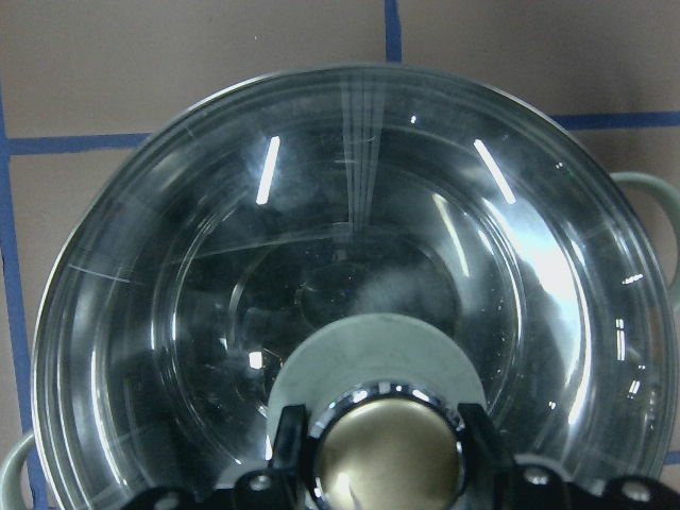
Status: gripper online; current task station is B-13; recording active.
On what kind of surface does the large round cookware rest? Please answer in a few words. A tiled surface
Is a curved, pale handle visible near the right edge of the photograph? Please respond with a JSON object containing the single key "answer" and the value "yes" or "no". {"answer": "yes"}
Length of the straight line joining the pale round knob at <389, 461> and the spot at <347, 492>? Give it in mm. 13 millimetres
Estimate how far from the lens the spot at <45, 302> is. Give it in mm. 175 millimetres
Please identify which of the spot at <237, 176> and the spot at <347, 492> is nearest the camera. The spot at <347, 492>
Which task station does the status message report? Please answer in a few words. B-13
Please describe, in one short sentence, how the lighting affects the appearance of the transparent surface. The lighting produces several bright white reflections on the transparent surface.
Let me know the depth of the pale round knob at <389, 461>. Give it in mm. 127 millimetres
